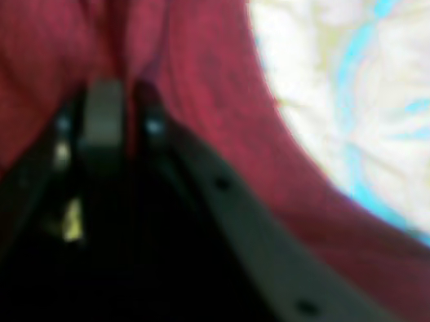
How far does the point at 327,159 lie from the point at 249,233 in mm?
56

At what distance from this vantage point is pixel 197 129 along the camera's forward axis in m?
0.108

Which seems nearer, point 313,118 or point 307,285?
point 307,285

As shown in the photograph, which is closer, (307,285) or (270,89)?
(307,285)

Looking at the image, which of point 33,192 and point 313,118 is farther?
point 313,118

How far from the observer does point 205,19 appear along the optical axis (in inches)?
4.25

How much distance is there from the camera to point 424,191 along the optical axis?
0.421 feet

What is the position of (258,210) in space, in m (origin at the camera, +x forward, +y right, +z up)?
(0.079, 0.007, -0.008)

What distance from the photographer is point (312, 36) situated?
0.397 feet

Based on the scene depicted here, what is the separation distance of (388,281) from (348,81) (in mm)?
51

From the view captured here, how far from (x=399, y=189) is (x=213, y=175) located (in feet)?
0.206

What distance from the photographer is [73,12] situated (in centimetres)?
10.2

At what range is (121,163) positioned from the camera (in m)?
0.092

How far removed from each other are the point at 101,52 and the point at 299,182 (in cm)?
5.8

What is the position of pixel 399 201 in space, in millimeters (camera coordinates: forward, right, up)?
(128, 46, -10)

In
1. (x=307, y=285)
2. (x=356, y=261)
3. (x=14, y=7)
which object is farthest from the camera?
(x=356, y=261)

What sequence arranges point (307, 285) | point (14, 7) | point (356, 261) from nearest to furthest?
point (307, 285), point (14, 7), point (356, 261)

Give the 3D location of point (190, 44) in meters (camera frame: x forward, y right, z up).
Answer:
(0.107, -0.006, 0.028)

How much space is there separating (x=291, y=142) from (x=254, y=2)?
0.120 feet

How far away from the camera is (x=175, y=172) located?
8.8 centimetres

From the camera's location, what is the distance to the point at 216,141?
0.359 ft

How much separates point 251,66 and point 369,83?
0.105 ft

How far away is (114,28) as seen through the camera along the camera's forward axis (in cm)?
10.4
